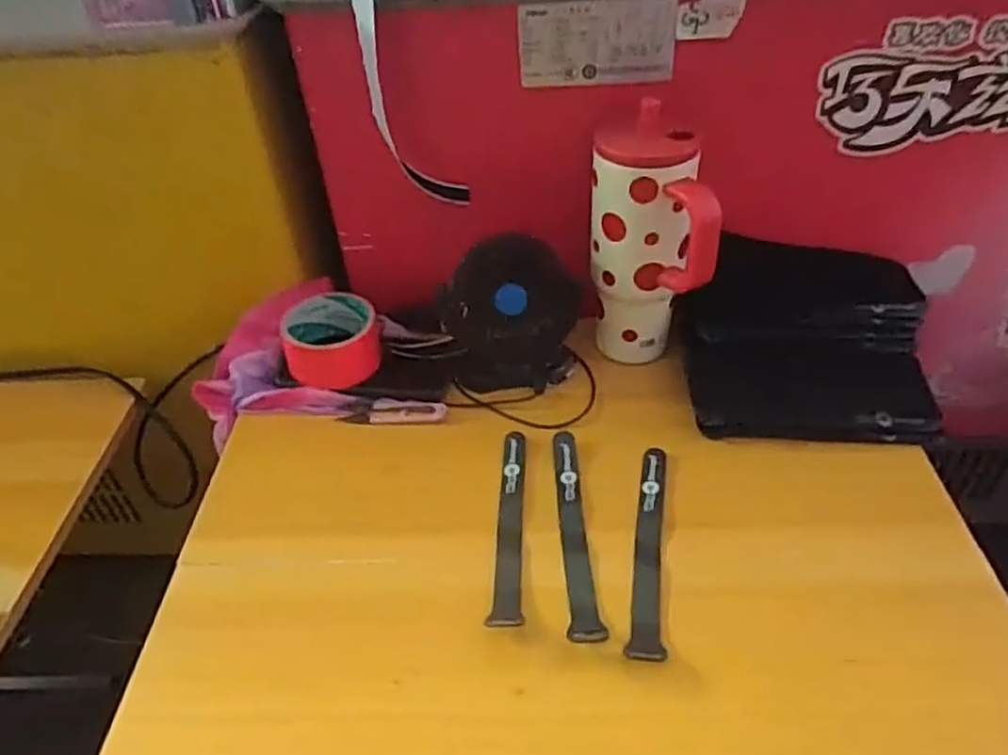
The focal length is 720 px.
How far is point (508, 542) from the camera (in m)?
0.548
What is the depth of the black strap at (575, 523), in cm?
55.1
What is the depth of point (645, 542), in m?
0.531
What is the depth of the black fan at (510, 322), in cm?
66.0
